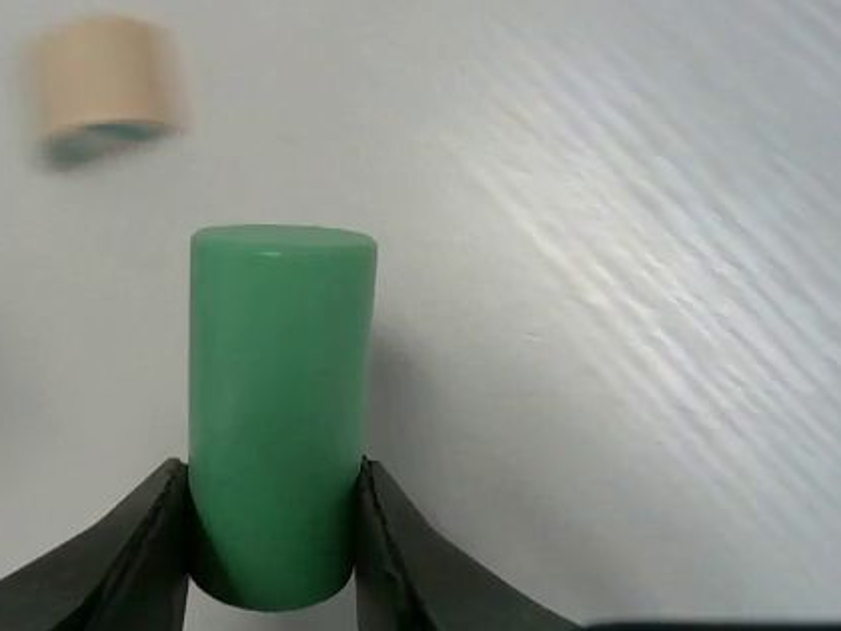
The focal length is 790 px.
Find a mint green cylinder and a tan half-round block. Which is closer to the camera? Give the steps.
Mint green cylinder: at (283, 295), depth ≈ 11.5 cm
Tan half-round block: at (105, 69), depth ≈ 20.1 cm
Comparison: 11.5 < 20.1
Answer: mint green cylinder
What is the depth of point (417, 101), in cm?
19.2
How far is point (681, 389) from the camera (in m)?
0.177
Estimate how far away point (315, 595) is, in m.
0.132
